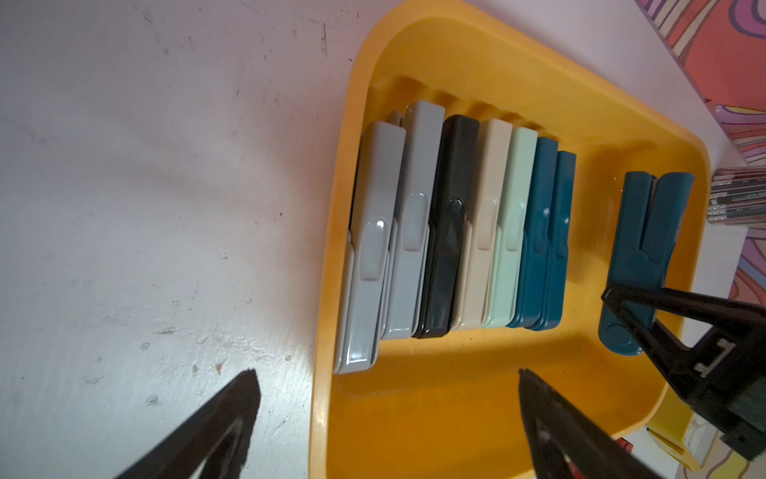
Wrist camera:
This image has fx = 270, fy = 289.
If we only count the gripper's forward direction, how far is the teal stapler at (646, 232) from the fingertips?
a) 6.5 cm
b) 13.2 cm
b
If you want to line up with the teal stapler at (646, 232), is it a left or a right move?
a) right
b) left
a
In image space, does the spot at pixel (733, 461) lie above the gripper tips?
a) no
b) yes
a
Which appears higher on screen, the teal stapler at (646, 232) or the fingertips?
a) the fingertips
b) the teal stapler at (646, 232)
b
